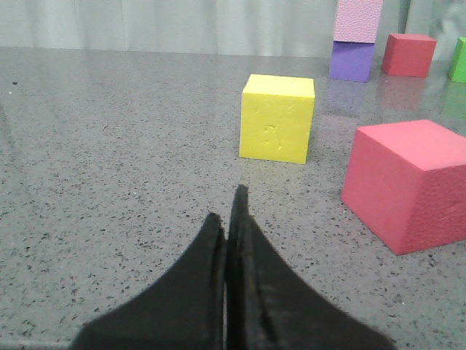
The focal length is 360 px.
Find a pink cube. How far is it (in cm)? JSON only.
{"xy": [405, 187], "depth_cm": 20.4}
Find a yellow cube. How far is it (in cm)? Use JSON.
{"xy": [277, 109], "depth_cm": 29.8}
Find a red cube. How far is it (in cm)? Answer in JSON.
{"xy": [408, 55], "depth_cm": 58.5}
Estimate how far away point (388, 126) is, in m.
0.243
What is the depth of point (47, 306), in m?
0.178
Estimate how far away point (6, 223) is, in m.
0.234
